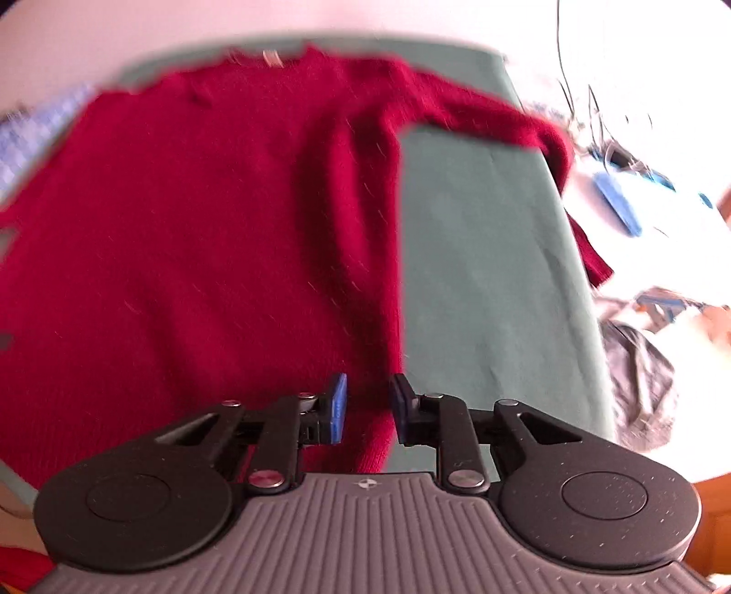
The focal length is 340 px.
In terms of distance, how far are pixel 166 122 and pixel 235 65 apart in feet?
0.551

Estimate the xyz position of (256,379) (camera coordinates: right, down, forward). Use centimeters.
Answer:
(-6.3, 4.1, 17.8)

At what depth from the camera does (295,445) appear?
71 millimetres

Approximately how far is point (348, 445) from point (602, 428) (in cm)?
16.3

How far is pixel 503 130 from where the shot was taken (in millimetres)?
304

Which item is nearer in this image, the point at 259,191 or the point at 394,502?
the point at 394,502

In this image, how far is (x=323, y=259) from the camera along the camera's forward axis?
0.706ft

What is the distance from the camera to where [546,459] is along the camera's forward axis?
2.42 inches

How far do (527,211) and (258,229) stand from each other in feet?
0.700

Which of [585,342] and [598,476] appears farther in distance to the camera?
[585,342]

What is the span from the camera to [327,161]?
0.852 feet

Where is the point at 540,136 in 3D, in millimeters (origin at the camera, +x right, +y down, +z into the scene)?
(187, -185, 311)

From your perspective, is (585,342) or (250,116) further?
(250,116)

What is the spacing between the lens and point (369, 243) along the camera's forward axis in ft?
0.730

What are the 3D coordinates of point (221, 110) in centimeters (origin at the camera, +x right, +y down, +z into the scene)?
(-16.8, -21.9, 31.4)

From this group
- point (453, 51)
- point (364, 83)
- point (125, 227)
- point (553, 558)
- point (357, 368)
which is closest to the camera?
point (553, 558)

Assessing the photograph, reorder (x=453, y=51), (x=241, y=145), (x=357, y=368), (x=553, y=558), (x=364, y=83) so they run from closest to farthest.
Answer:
(x=553, y=558)
(x=357, y=368)
(x=241, y=145)
(x=364, y=83)
(x=453, y=51)

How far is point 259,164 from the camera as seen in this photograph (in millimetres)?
263

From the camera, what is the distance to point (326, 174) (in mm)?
252

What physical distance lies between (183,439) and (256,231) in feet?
0.584

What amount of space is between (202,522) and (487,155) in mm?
339

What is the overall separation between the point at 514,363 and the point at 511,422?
0.122 metres

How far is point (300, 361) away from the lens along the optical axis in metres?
0.186
